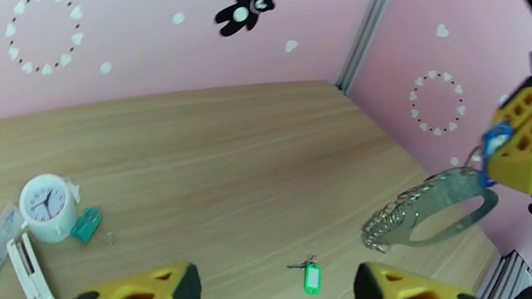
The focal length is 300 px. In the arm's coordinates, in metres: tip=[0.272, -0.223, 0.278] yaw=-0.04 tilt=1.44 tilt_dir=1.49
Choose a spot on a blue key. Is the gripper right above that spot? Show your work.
Blue key: at (494, 142)
Spot straight below the gripper: below the picture
Offset right in the picture ≈ 0.122 m
Offset up in the picture ≈ 0.064 m
Picture right, in the arm's axes = (cos(yaw), sin(yaw)) = (cos(-0.04), sin(-0.04)) = (0.999, -0.040)
Picture up, in the arm's axes = (-sin(yaw), cos(yaw)) = (0.040, 0.999)
Move = offset right × picture right + offset up × picture up = 0.122 × (0.999, -0.040) + 0.064 × (0.040, 0.999) = (0.124, 0.059) m
New position = tip + move = (0.272, -0.223) + (0.124, 0.059) = (0.396, -0.164) m
Length of the move = √(0.124² + 0.059²) = 0.137 m
Lined up (within 0.02 m)? 0.137 ≥ 0.02, so no
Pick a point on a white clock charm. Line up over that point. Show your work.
White clock charm: at (46, 205)
Spot straight below the gripper: below the picture
Offset right in the picture ≈ -0.249 m
Offset up in the picture ≈ 0.137 m
Picture right, in the arm's axes = (cos(yaw), sin(yaw)) = (cos(-0.04), sin(-0.04)) = (0.999, -0.040)
Picture up, in the arm's axes = (-sin(yaw), cos(yaw)) = (0.040, 0.999)
Move = offset right × picture right + offset up × picture up = -0.249 × (0.999, -0.040) + 0.137 × (0.040, 0.999) = (-0.243, 0.147) m
New position = tip + move = (0.272, -0.223) + (-0.243, 0.147) = (0.029, -0.076) m
Length of the move = √((-0.243)² + 0.147²) = 0.284 m
Lined up to begin with (within 0.02 m)? 0.284 ≥ 0.02, so no
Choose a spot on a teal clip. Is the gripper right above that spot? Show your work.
Teal clip: at (86, 225)
Spot straight below the gripper: below the picture
Offset right in the picture ≈ -0.186 m
Offset up in the picture ≈ 0.140 m
Picture right, in the arm's axes = (cos(yaw), sin(yaw)) = (cos(-0.04), sin(-0.04)) = (0.999, -0.040)
Picture up, in the arm's axes = (-sin(yaw), cos(yaw)) = (0.040, 0.999)
Move = offset right × picture right + offset up × picture up = -0.186 × (0.999, -0.040) + 0.140 × (0.040, 0.999) = (-0.180, 0.147) m
New position = tip + move = (0.272, -0.223) + (-0.180, 0.147) = (0.092, -0.076) m
Length of the move = √((-0.180)² + 0.147²) = 0.232 m
Lined up (within 0.02 m)? 0.232 ≥ 0.02, so no
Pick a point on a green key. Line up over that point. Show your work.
Green key: at (311, 277)
Spot straight below the gripper: below the picture
Offset right in the picture ≈ 0.124 m
Offset up in the picture ≈ 0.141 m
Picture right, in the arm's axes = (cos(yaw), sin(yaw)) = (cos(-0.04), sin(-0.04)) = (0.999, -0.040)
Picture up, in the arm's axes = (-sin(yaw), cos(yaw)) = (0.040, 0.999)
Move = offset right × picture right + offset up × picture up = 0.124 × (0.999, -0.040) + 0.141 × (0.040, 0.999) = (0.130, 0.136) m
New position = tip + move = (0.272, -0.223) + (0.130, 0.136) = (0.402, -0.087) m
Length of the move = √(0.130² + 0.136²) = 0.188 m
Lined up to begin with (within 0.02 m)? 0.188 ≥ 0.02, so no
